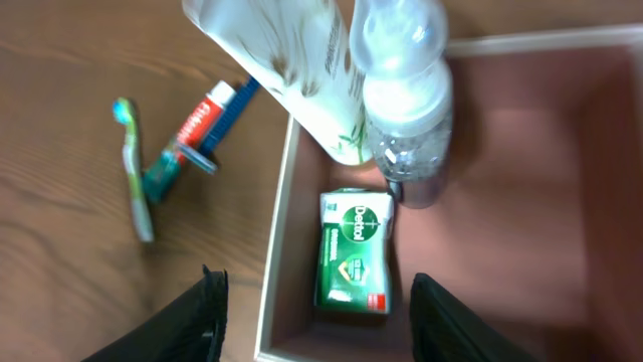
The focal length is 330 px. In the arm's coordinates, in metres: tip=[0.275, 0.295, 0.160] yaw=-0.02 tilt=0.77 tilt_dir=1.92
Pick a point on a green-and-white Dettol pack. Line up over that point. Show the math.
Green-and-white Dettol pack: at (354, 278)
Where the gripper would land: (389, 284)
Offset right in the picture: about -0.025 m
Offset up in the picture: about 0.004 m
Picture right, in the arm's axes = (cos(yaw), sin(yaw)) = (cos(-0.02), sin(-0.02)) = (1.000, -0.020)
Picture up, in the arm's axes = (-sin(yaw), cos(yaw)) = (0.020, 1.000)
Move = offset right * picture right + offset up * picture up = -0.025 * (1.000, -0.020) + 0.004 * (0.020, 1.000) = (-0.025, 0.005) m
New position = tip + move = (0.275, 0.295) + (-0.025, 0.005) = (0.250, 0.300) m
Length of the move = sqrt((-0.025)^2 + 0.005^2) = 0.025 m
Lined up before the move (within 0.02 m)? 0.025 >= 0.02, so no
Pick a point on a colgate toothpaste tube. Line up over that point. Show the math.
Colgate toothpaste tube: at (159, 177)
Where the gripper would land: (389, 284)
Offset right in the picture: about -0.238 m
Offset up in the picture: about 0.104 m
Picture right, in the arm's axes = (cos(yaw), sin(yaw)) = (cos(-0.02), sin(-0.02)) = (1.000, -0.020)
Picture up, in the arm's axes = (-sin(yaw), cos(yaw)) = (0.020, 1.000)
Move = offset right * picture right + offset up * picture up = -0.238 * (1.000, -0.020) + 0.104 * (0.020, 1.000) = (-0.236, 0.109) m
New position = tip + move = (0.275, 0.295) + (-0.236, 0.109) = (0.039, 0.404) m
Length of the move = sqrt((-0.236)^2 + 0.109^2) = 0.260 m
Lined up before the move (within 0.02 m)? 0.260 >= 0.02, so no
